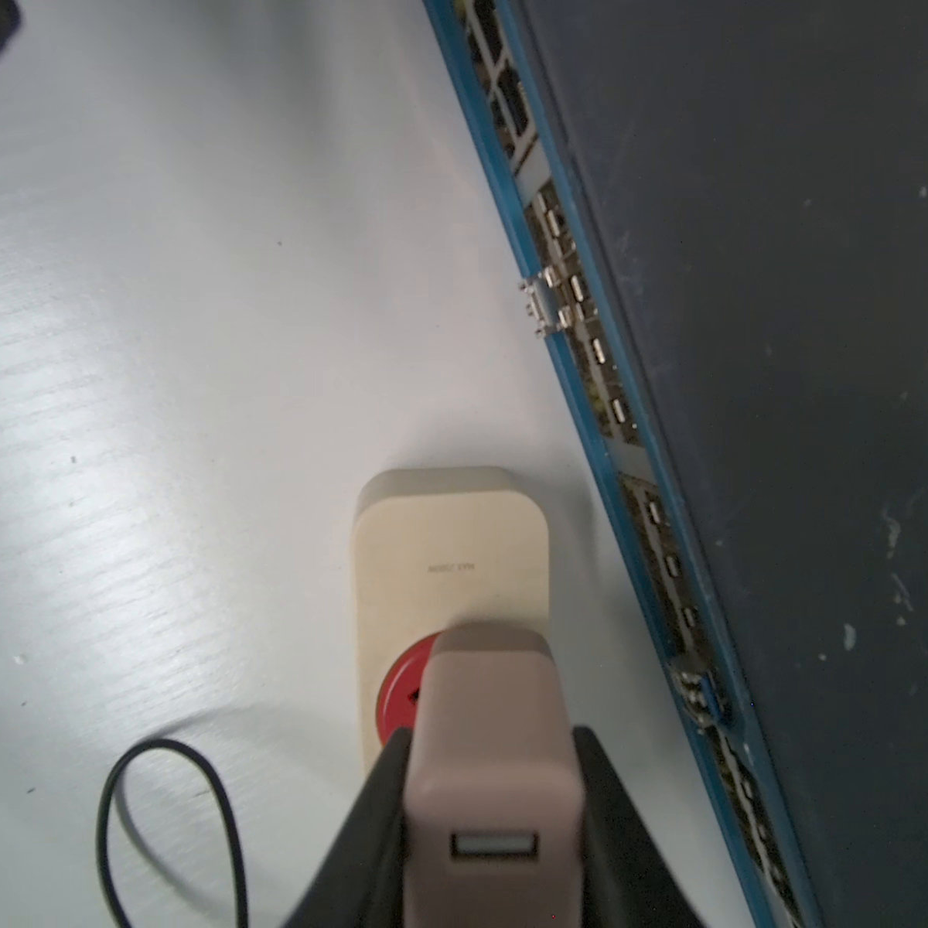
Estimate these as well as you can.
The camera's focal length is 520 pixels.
Prompt: How much lateral travel brings the tool tip in line with the strip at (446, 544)?
Response: I'd say 10 millimetres left.

Prompt: how far is the hand from the pink USB adapter at the finger tips
Response: About 19 millimetres straight-line.

Prompt: Estimate the vertical offset, in the gripper's own frame, from the end-effector axis to the strip.
Response: Moving 20 millimetres up aligns it.

Prompt: How far off is the strip from whoever took this picture?
Response: 115 millimetres.

